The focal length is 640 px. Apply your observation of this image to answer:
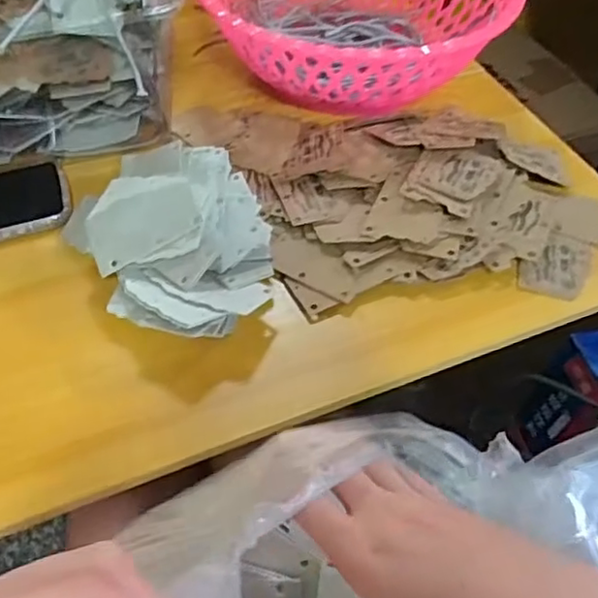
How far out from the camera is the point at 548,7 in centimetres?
135.9

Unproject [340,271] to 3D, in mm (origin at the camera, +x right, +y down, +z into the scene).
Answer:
(32, -21, 500)

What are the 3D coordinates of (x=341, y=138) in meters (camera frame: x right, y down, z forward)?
(0.039, -0.147, 0.581)

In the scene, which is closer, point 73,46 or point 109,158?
point 73,46

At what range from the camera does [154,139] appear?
608 millimetres

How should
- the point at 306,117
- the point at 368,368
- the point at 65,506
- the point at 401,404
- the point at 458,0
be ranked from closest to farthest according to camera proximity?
the point at 65,506 < the point at 368,368 < the point at 306,117 < the point at 458,0 < the point at 401,404

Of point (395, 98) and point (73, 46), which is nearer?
point (73, 46)

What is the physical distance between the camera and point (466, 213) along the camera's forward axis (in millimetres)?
518

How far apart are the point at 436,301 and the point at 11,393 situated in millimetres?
319

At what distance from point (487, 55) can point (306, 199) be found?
657 millimetres

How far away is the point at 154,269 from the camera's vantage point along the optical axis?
0.456 meters

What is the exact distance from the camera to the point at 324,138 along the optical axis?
587 mm

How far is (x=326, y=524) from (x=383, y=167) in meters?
0.339

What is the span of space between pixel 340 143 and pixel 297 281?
0.155 meters

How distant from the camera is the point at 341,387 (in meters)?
0.456

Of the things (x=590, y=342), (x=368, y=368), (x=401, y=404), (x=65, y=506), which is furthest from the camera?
(x=401, y=404)

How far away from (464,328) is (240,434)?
0.189 meters

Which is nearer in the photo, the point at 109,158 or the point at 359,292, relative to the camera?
the point at 359,292

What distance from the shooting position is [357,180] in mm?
538

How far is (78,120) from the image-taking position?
23.15 inches

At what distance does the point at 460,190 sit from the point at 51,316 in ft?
1.109

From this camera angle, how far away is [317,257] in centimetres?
50.8

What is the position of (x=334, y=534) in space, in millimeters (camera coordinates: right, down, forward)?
(16, 106, 293)
